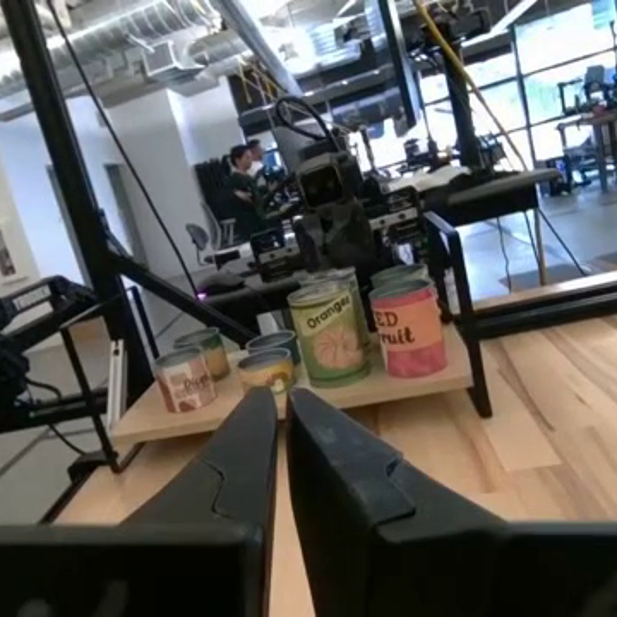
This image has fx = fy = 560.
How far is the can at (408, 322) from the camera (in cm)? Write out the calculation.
Real size ≈ 9.5 cm
Edge pixels: (400, 281), (419, 375)
Size in pixels = sqrt((419 - 400)^2 + (375 - 281)^2) = 96 px
Depth = focal length * real size / size in pixels = 560 * 9.5 / 96 = 55.4 cm
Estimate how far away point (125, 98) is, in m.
5.445
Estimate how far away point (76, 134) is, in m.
0.755
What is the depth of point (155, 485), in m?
0.582
